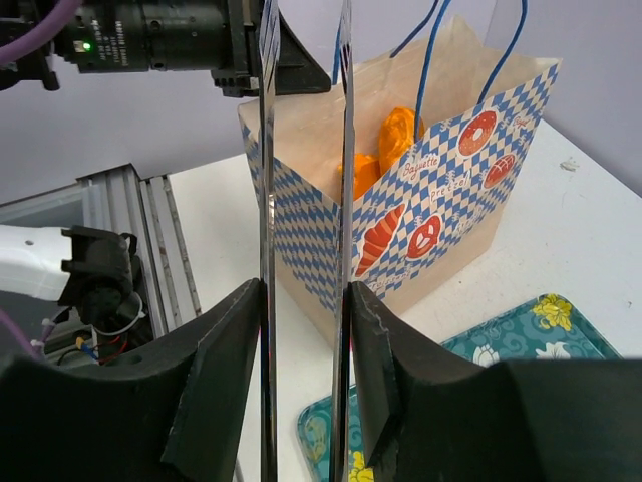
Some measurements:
Between pixel x=93, y=136 and the bag at pixel x=426, y=226, the one that comes first in depth is the bag at pixel x=426, y=226.
Pixel x=572, y=309 has a depth from the camera of 49.8 centimeters.
The bag at pixel x=426, y=226 lies at a distance from pixel x=329, y=263 of about 10.8 centimeters.
Of the two, pixel x=357, y=225 and pixel x=540, y=159, the farther is pixel x=540, y=159.
In this image, the depth of pixel x=45, y=338 is roughly 50.9 centimeters.
Measured from the camera, the farther of pixel x=234, y=198 and pixel x=329, y=263 is pixel x=234, y=198.
